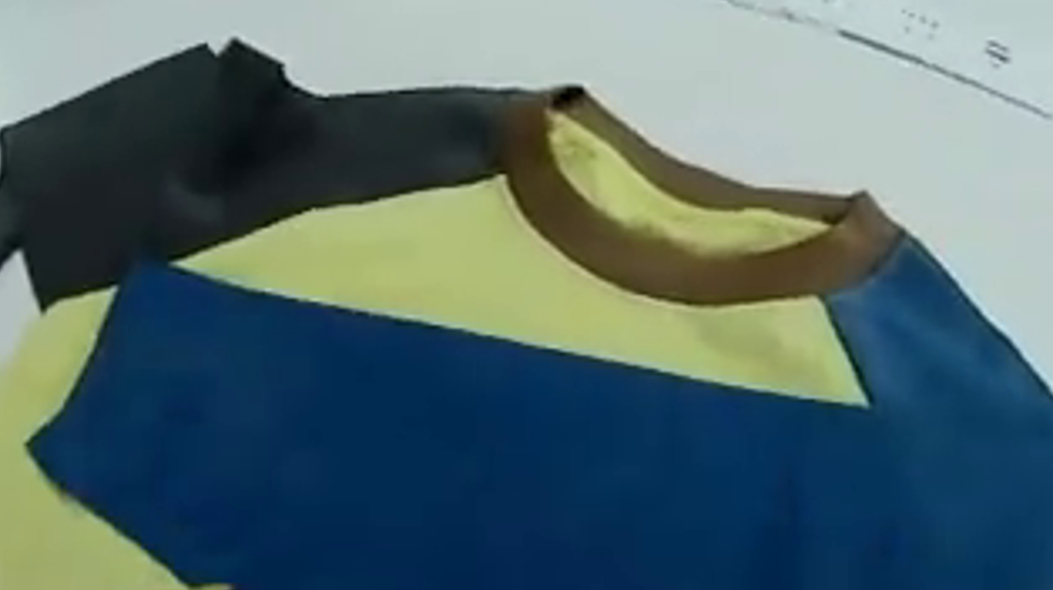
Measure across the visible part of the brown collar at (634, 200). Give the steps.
Real size ~ 12.5 cm
Edge pixels: (505, 152), (850, 281)
Apparent size = sqrt((850 - 505)**2 + (281 - 152)**2) = 368 px
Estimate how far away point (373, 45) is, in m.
0.31
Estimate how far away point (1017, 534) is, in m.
0.15
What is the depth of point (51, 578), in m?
0.16
